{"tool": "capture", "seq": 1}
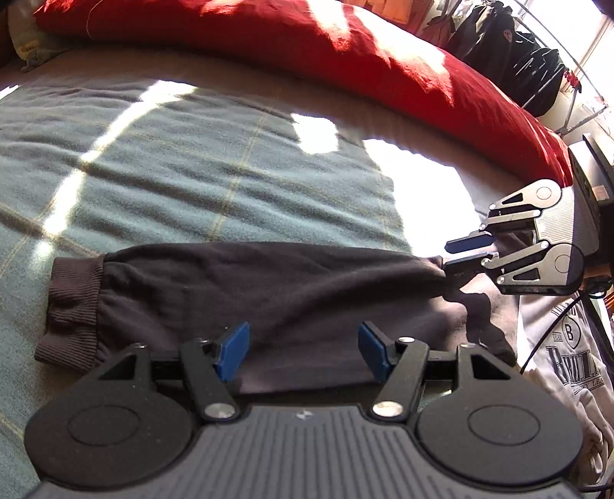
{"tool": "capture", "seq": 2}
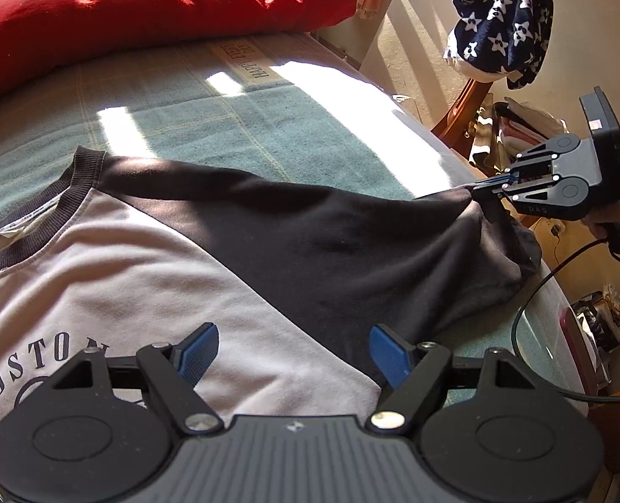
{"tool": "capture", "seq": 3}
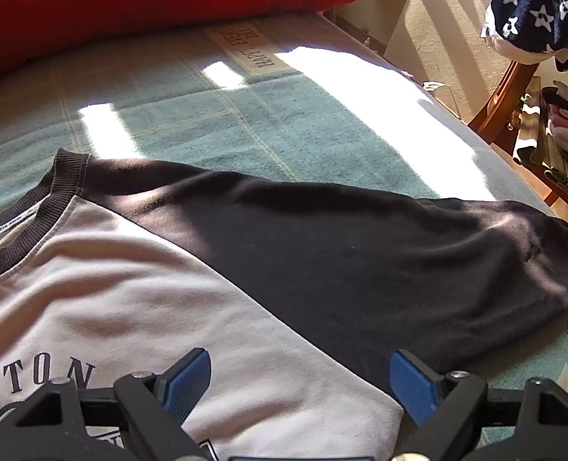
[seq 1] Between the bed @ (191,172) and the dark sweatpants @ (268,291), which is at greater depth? bed
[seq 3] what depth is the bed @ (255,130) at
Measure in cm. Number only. 35.4
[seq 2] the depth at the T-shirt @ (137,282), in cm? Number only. 18.6
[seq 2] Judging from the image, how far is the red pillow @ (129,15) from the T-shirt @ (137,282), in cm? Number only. 38.5
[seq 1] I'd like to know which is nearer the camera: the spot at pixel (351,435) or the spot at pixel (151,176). spot at pixel (351,435)
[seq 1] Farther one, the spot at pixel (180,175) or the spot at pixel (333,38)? spot at pixel (333,38)
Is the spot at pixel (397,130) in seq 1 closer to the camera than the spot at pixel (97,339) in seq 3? no
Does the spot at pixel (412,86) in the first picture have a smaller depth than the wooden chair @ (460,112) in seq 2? yes
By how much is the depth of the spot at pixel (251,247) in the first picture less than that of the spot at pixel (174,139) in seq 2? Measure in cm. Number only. 6.2
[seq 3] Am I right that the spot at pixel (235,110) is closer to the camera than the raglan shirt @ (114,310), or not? no
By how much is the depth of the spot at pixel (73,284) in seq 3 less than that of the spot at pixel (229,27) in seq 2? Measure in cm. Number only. 21.1
